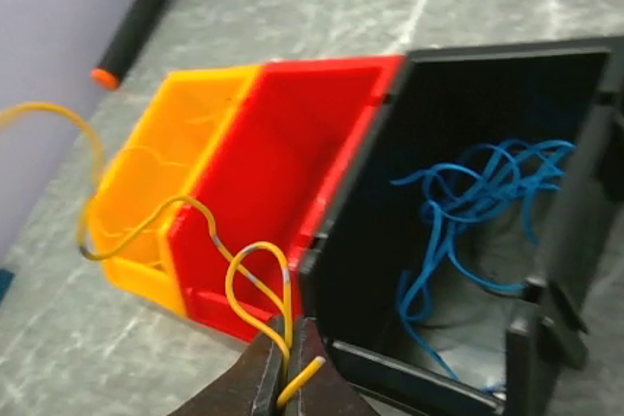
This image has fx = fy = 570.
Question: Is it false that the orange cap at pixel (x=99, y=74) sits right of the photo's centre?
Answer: yes

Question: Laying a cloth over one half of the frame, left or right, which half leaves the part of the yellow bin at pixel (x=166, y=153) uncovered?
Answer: right

